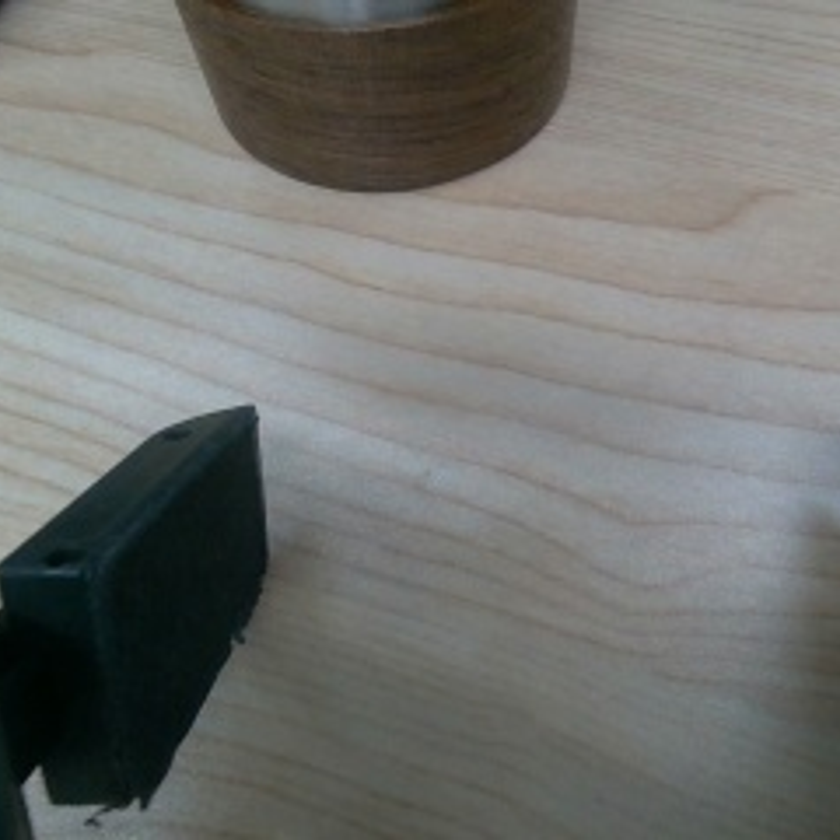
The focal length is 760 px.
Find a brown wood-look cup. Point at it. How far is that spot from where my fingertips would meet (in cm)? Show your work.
Where the fingertips would meet: at (552, 463), depth ≈ 11.2 cm
Brown wood-look cup: at (372, 106), depth ≈ 11.7 cm
Forward = object depth − fingertip depth = 11.7 − 11.2 = 0.5 cm
Right of the fingertips ≈ -2.7 cm
Down from the fingertips ≈ -5.5 cm
Distance = √(forward² + right² + down²) = √(0.5² + (-2.7)² + (-5.5)²) = 6.1 cm
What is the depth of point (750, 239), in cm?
12.8
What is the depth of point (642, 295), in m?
0.123
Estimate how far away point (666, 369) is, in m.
0.116
